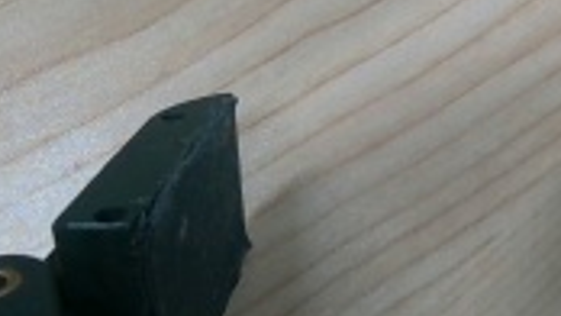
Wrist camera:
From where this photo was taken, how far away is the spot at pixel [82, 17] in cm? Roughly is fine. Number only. 13
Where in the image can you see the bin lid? Bin lid not found
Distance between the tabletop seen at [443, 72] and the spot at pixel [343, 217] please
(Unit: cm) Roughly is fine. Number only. 3
